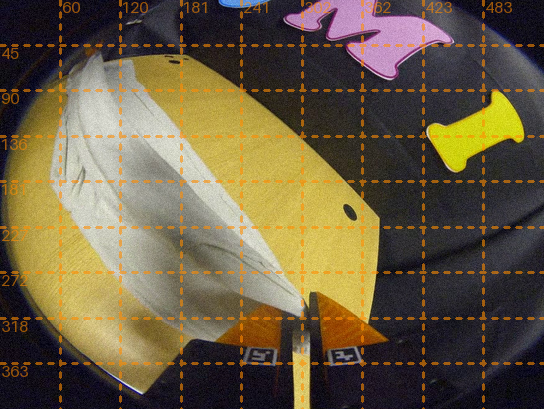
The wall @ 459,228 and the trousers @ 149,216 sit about 736 mm from each other.
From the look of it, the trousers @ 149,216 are 152 mm from the camera.
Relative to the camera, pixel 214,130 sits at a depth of 406 mm.
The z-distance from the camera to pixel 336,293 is 301 mm.
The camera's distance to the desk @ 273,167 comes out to 436 mm.
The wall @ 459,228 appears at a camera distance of 408 mm.
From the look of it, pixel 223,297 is 134 mm from the camera.
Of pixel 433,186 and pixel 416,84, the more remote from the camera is pixel 433,186.
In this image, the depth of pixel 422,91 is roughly 293 mm.
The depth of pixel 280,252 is 300 mm.
